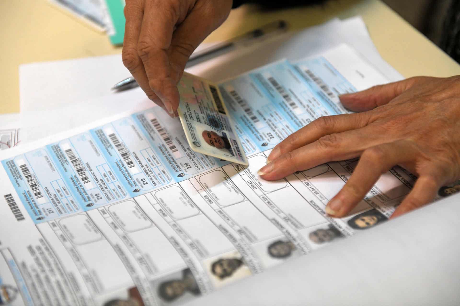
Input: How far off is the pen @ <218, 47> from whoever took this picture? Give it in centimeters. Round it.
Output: 39 centimetres
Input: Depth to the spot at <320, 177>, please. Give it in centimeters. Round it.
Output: 31 centimetres
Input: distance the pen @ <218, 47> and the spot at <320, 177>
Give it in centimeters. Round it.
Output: 14 centimetres
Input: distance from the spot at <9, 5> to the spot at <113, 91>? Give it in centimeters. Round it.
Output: 13 centimetres
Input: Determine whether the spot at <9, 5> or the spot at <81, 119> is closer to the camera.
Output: the spot at <81, 119>
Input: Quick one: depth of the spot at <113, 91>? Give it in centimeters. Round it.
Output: 36 centimetres
